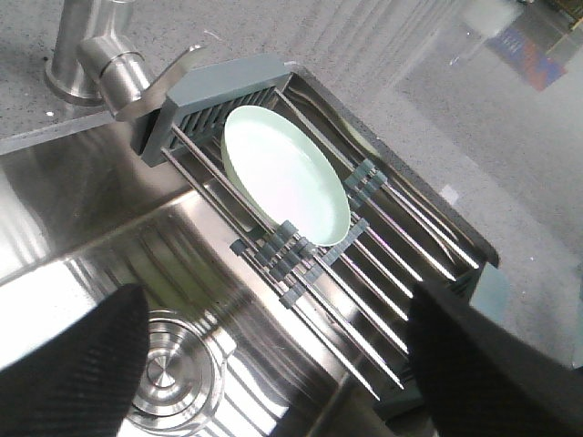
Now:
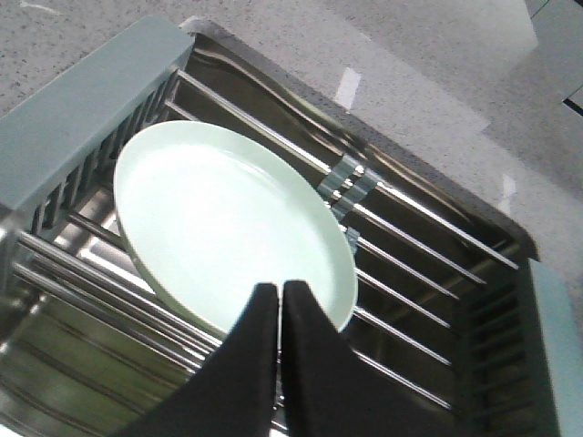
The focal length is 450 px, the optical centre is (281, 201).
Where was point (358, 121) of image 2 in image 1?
[384, 145]
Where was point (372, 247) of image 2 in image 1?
[376, 235]
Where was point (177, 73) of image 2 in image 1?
[275, 89]
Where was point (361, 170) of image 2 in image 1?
[374, 171]
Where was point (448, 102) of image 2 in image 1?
[466, 161]
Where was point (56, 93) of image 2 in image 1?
[210, 70]
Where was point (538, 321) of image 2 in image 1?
[472, 290]
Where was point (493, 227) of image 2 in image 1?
[470, 242]
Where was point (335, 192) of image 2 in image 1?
[356, 186]
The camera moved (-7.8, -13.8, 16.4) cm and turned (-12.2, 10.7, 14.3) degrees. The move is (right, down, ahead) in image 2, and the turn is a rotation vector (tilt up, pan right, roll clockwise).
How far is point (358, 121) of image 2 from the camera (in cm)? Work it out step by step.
Same point in image 1: (384, 145)
Lens distortion: small
Corrected for the turn = (384, 145) rotated by (12.2, -10.7, -14.3) degrees = (272, 32)
Disparity in y = 32 - 121 = -89 px
Pixels from centre = 32 - 201 = -169 px
Depth = (focal length * move down - pixels from centre * move ahead) / disparity = (450 * (-13.8) - (-169) * 16.4) / (-89) = (-6210 - (-2771.6)) / (-89) = -3438.4 / (-89) = 38.6 cm
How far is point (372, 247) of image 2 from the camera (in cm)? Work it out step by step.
Same point in image 1: (376, 235)
Lens distortion: small
Corrected for the turn = (376, 235) rotated by (12.2, -10.7, -14.3) degrees = (285, 126)
Disparity in y = 126 - 247 = -121 px
Pixels from centre = 126 - 201 = -75 px
Depth = (focal length * move down - pixels from centre * move ahead) / disparity = (450 * (-13.8) - (-75) * 16.4) / (-121) = (-6210 - (-1230)) / (-121) = -4980 / (-121) = 41.2 cm
